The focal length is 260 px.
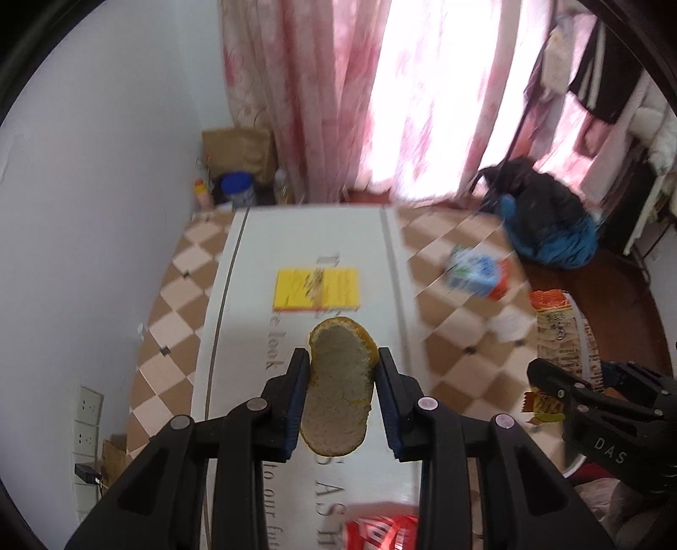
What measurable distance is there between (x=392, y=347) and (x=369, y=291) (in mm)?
76

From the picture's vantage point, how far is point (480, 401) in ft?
0.785

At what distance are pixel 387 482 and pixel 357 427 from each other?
166 millimetres

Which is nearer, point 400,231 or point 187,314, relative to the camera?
point 187,314

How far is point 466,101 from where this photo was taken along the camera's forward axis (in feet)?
2.091

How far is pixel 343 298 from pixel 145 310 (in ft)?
2.187

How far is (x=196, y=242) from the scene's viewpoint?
1.190 ft

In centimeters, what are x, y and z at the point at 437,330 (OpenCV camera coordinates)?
(11.4, 5.2, 28.8)

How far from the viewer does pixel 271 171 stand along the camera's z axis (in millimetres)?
894

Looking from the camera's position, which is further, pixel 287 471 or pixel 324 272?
pixel 324 272

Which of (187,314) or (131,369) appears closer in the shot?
(187,314)

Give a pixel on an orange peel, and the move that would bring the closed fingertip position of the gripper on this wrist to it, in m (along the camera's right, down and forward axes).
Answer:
(339, 394), offset (0.000, 0.013, -0.022)

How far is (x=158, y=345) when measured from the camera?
271mm

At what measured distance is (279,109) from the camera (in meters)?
0.642

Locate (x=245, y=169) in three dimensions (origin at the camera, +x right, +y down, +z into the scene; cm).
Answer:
(-36.6, -45.4, 88.4)

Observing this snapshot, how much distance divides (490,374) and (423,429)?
246mm

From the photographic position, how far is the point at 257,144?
2.704 ft

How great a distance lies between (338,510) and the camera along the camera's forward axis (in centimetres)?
18.3
